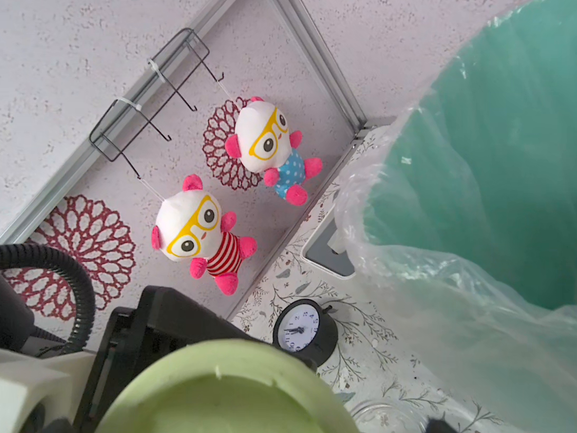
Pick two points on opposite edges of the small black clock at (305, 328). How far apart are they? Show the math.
Physical span ≈ 9.3 cm
Opposite edges: (281, 313), (335, 347)
Apparent span = sqrt((335 - 281)^2 + (347 - 313)^2) = 64 px
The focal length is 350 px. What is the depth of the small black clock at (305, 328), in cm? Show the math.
Depth = focal length * physical span / apparent span = 350 * 9.3 / 64 = 50.9 cm
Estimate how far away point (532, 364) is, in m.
0.13
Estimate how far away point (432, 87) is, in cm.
24.5
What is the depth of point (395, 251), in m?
0.17
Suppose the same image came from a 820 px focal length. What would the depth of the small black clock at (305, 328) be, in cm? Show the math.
Depth = focal length * physical span / apparent span = 820 * 9.3 / 64 = 119.2 cm
